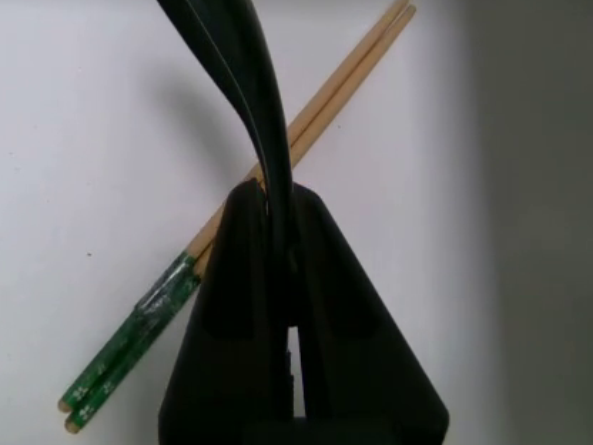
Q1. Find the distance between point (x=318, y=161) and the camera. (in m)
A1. 0.197

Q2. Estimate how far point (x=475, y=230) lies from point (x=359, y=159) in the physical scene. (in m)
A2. 0.060

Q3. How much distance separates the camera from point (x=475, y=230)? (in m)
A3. 0.213

